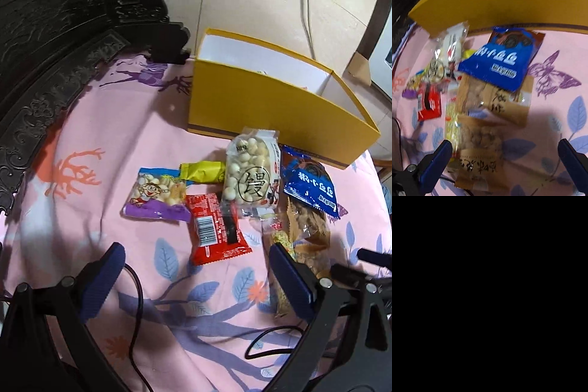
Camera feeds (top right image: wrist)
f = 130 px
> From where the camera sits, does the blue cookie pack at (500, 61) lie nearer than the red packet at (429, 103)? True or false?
True.
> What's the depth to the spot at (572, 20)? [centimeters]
13.6 cm from the camera.
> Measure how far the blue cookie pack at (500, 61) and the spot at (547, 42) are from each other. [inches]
Estimated: 3.5 in.
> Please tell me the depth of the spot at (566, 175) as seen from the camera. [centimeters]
10.8 cm.
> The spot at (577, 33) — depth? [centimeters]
The camera is 15.4 cm from the spot at (577, 33).
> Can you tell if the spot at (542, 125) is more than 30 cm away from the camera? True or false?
False.
